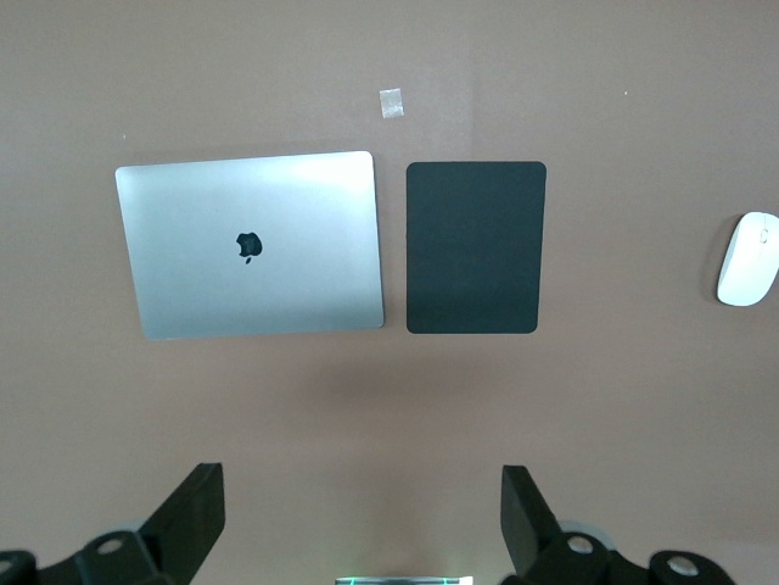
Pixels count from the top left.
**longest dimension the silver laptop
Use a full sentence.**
Measured end to end, the silver laptop is approximately 30 cm.

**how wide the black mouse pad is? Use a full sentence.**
The width across the black mouse pad works out to 16 cm.

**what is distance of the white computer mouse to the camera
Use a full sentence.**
Seen from the camera, the white computer mouse lies at a depth of 56 cm.

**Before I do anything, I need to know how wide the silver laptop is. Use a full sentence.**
Measured across, the silver laptop comes to 21 cm.

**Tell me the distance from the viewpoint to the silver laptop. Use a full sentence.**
Seen from the camera, the silver laptop lies at a depth of 56 cm.

